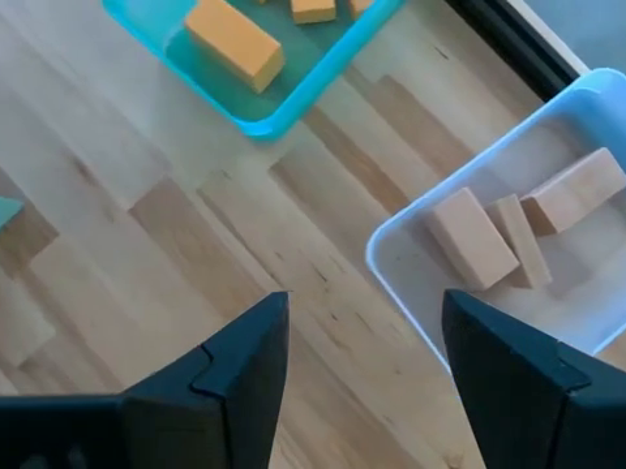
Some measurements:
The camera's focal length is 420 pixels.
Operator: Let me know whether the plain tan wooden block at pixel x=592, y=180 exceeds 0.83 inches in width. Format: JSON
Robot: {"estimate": true}
